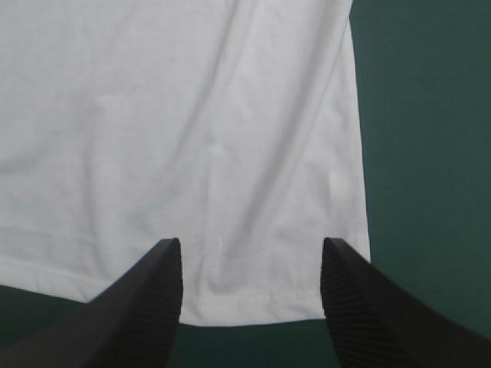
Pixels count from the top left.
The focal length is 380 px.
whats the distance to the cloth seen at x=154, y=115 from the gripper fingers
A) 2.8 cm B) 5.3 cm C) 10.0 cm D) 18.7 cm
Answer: D) 18.7 cm
